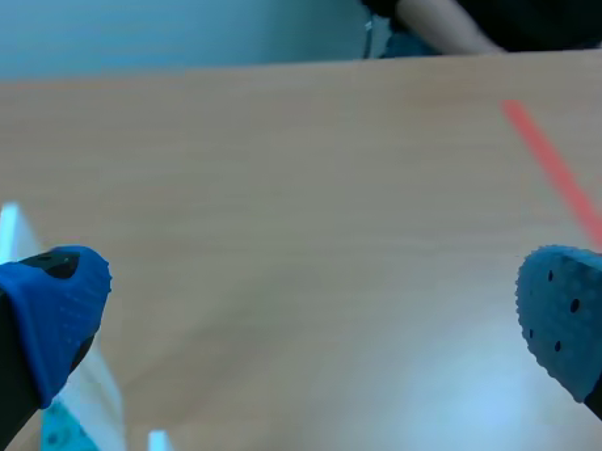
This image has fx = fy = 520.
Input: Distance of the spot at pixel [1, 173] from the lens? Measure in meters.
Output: 0.432 meters
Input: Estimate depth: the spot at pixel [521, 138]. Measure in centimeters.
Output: 45.8 centimeters
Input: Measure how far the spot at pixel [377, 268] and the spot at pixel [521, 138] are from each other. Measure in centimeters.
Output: 20.0 centimeters
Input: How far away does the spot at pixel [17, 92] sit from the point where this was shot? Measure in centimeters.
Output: 52.4 centimeters
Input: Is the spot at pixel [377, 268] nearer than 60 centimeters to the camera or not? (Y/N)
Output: Y
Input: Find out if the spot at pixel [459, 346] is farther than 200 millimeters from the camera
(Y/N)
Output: Y
